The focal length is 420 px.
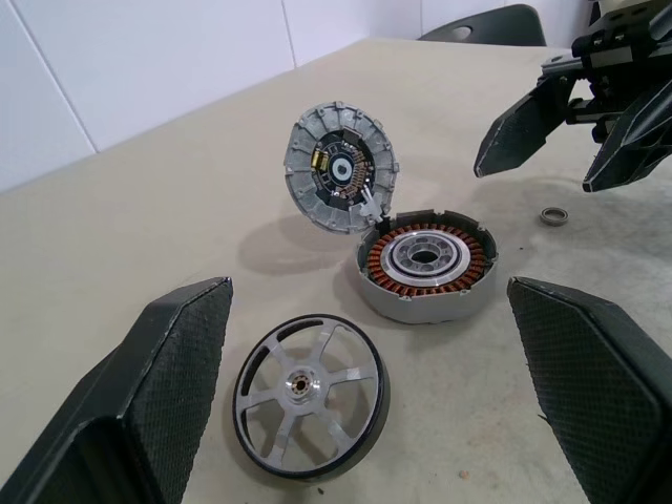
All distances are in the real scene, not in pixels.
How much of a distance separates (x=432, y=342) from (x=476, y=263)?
5.7cm

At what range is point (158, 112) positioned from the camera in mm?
592

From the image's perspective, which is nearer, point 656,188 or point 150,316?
point 150,316

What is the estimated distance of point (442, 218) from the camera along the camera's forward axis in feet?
0.951

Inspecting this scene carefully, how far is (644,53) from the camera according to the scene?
0.191m

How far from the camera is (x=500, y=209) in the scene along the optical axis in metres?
0.322

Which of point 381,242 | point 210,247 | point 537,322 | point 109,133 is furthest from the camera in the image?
point 109,133

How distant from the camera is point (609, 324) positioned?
0.232 feet

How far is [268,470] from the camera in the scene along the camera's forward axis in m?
0.189

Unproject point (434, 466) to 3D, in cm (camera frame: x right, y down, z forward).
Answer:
(4.5, 9.7, 19.1)

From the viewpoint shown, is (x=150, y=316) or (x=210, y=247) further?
(x=210, y=247)

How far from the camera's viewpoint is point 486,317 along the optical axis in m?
0.250

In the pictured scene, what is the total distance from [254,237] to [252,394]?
0.526 ft

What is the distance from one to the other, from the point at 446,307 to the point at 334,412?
0.284 feet

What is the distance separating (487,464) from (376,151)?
0.649ft

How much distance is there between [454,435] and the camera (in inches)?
7.90

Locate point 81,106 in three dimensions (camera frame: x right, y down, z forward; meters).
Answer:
(-0.326, -0.193, 0.525)

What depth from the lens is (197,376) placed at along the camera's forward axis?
8.0 centimetres

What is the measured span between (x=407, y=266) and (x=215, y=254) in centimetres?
16.1

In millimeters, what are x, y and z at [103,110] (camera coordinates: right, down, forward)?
(-308, -194, 544)

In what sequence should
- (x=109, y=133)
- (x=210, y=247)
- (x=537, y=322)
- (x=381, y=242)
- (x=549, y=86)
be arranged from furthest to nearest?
1. (x=109, y=133)
2. (x=210, y=247)
3. (x=381, y=242)
4. (x=549, y=86)
5. (x=537, y=322)

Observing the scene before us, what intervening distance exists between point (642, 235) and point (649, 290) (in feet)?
0.168

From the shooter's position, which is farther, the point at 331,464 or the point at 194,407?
the point at 331,464
